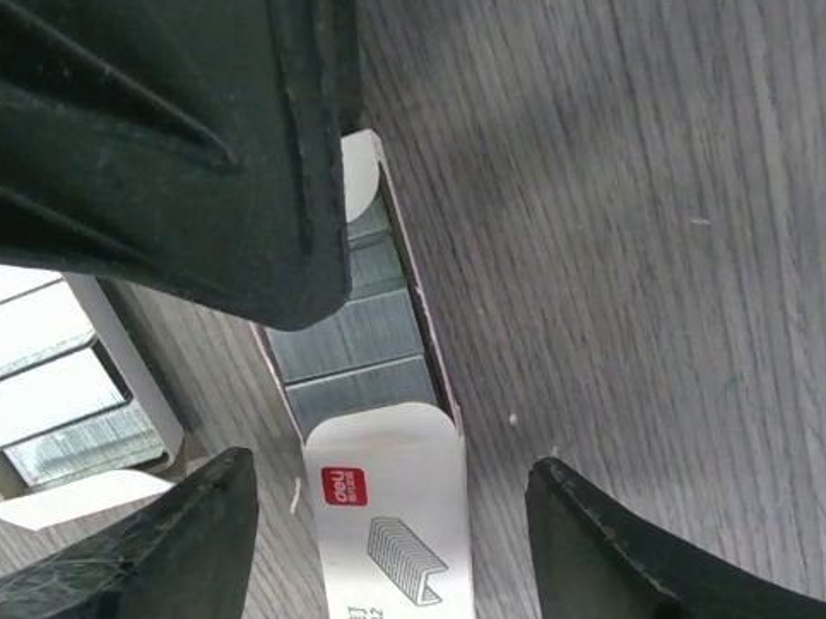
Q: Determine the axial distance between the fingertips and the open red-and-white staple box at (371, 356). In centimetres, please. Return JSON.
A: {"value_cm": 0.5}
